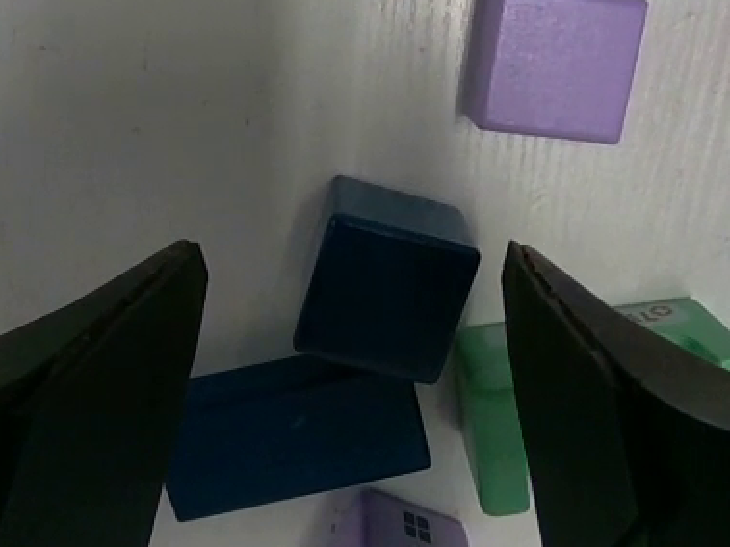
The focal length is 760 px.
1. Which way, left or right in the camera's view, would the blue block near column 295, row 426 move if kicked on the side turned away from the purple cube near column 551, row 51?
Right.
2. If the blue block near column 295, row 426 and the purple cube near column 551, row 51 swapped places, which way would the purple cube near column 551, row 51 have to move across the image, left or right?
Left.
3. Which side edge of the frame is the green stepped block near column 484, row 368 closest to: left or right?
Right.
